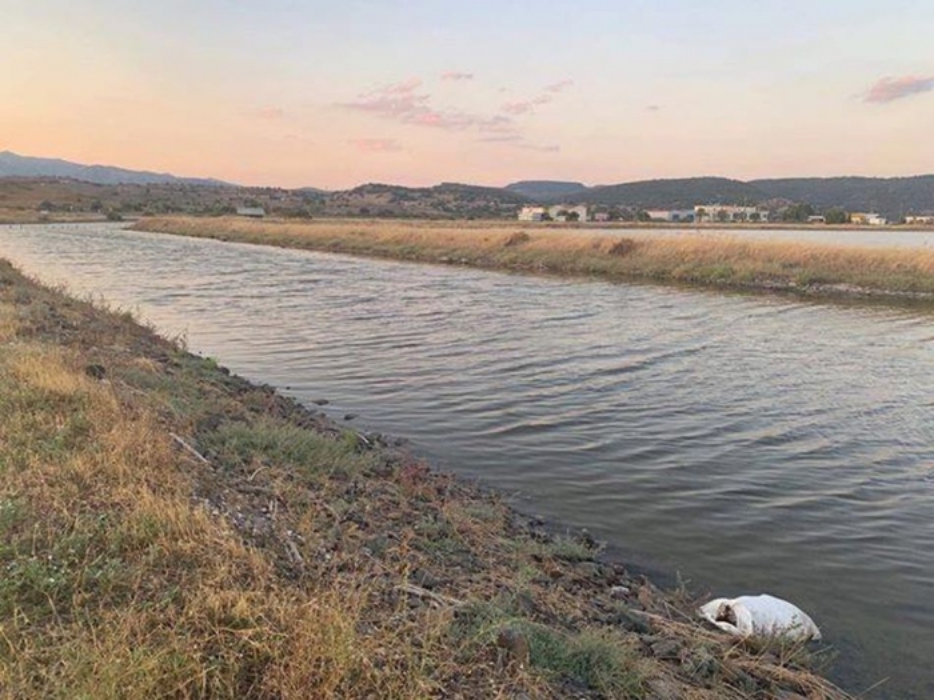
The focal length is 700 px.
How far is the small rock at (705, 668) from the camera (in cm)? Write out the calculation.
Opposite edges: (704, 648), (704, 684)
True span ≈ 26.3 cm
Span in pixels = 684 − 648 = 36 px
Depth = focal length × true span / span in pixels = 700 × 26.3 / 36 = 511.4 cm
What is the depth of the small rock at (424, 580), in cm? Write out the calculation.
Opposite edges: (411, 573), (439, 584)
True span ≈ 23.6 cm
Span in pixels = √((439 − 411)² + (584 − 573)²) = 30 px
Depth = focal length × true span / span in pixels = 700 × 23.6 / 30 = 550.7 cm
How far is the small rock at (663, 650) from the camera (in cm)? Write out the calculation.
Opposite edges: (649, 646), (681, 650)
True span ≈ 24.6 cm
Span in pixels = √((681 − 649)² + (650 − 646)²) = 32 px
Depth = focal length × true span / span in pixels = 700 × 24.6 / 32 = 538.1 cm
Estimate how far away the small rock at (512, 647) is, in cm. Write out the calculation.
Opposite edges: (508, 627), (508, 662)
True span ≈ 21.8 cm
Span in pixels = 662 − 627 = 35 px
Depth = focal length × true span / span in pixels = 700 × 21.8 / 35 = 436.0 cm
